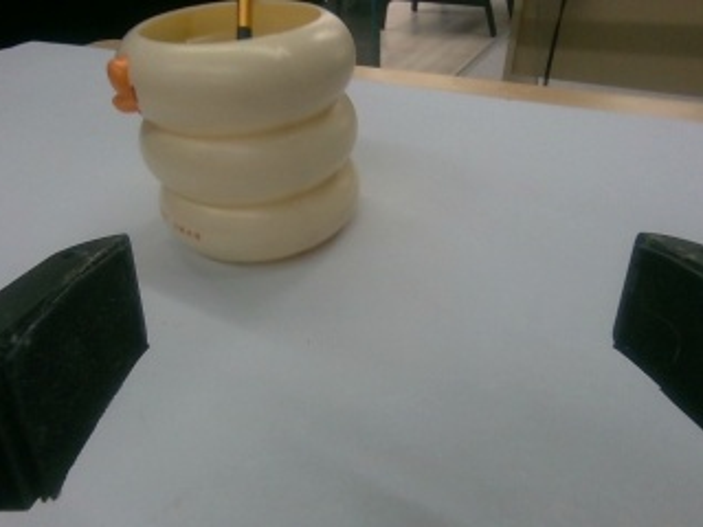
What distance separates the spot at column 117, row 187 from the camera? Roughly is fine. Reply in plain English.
It's roughly 293 mm from the lens.

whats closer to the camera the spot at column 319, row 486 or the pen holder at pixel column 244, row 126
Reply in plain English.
It's the spot at column 319, row 486.

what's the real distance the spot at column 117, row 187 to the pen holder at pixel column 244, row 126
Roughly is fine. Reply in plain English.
roughly 151 mm

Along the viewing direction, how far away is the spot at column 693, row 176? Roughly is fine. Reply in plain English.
That's 277 mm.

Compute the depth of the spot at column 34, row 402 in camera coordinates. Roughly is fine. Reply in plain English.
About 61 mm.

